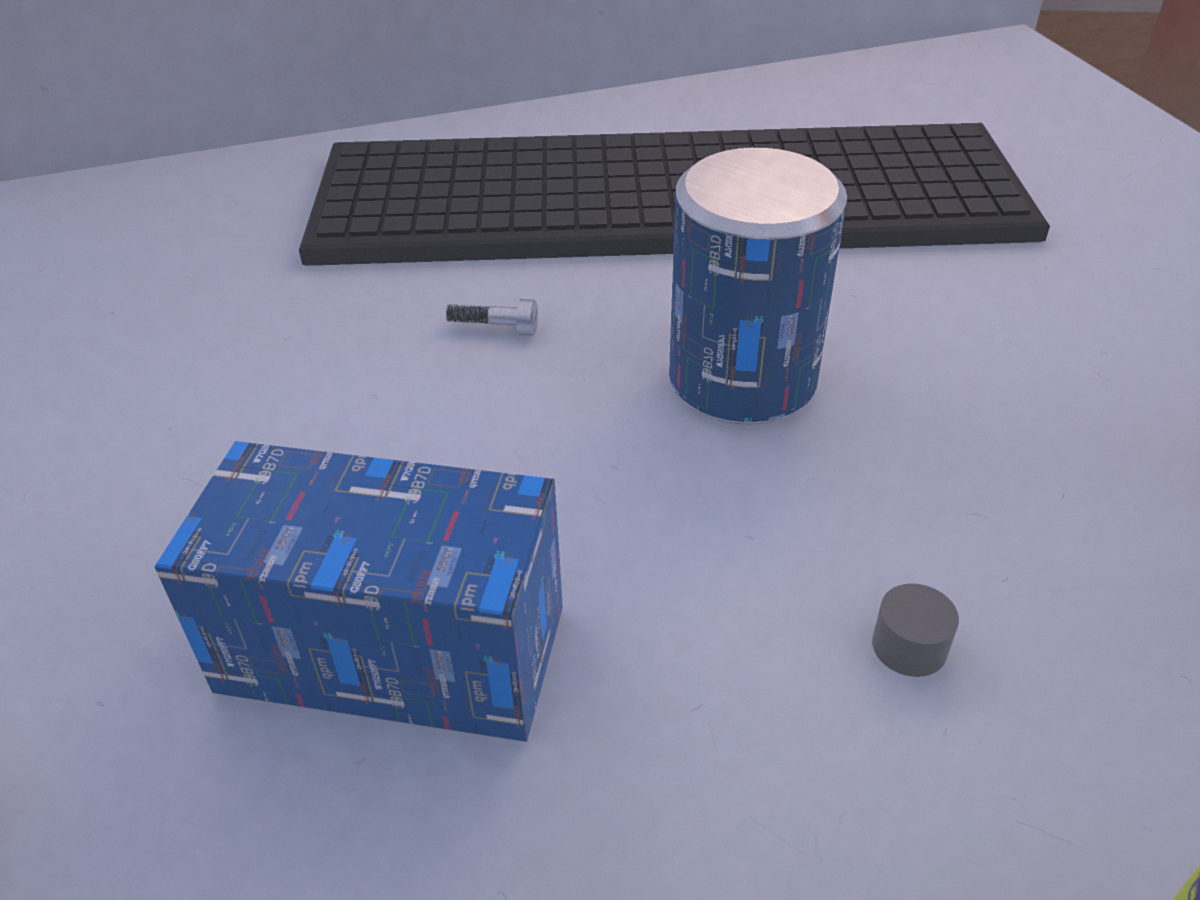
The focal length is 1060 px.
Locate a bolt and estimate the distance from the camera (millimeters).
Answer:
[497, 315], 557 millimeters

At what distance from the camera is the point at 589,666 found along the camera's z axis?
1.341ft

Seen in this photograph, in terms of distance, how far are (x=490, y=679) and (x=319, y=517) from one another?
0.266ft

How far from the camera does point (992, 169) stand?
65.4 cm

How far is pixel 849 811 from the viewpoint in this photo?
36.3 cm

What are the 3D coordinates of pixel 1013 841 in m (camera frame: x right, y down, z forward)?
(0.138, 0.131, 0.354)

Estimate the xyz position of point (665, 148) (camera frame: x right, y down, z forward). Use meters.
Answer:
(0.042, -0.194, 0.681)

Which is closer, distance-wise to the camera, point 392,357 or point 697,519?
point 697,519

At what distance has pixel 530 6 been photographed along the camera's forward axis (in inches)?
28.73

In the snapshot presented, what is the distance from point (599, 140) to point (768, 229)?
287mm

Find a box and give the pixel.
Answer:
[371, 587]

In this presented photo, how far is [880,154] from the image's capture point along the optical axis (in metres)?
0.673

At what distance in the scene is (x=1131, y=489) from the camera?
47.4cm

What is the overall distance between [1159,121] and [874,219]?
0.271 meters

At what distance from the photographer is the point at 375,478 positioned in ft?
1.246

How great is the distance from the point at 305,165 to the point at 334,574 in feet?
1.447

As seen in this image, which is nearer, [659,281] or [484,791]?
[484,791]

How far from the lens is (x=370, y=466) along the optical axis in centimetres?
38.4
